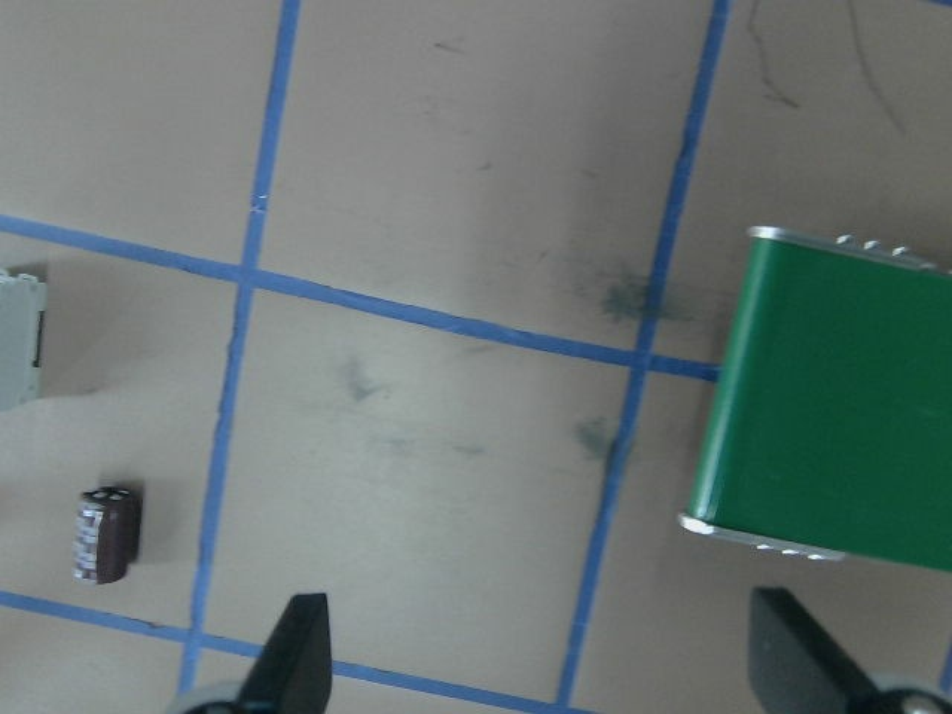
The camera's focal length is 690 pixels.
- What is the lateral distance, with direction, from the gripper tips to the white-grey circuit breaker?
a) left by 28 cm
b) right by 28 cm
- a
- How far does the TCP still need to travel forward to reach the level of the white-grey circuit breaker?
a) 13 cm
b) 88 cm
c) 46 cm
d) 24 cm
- d
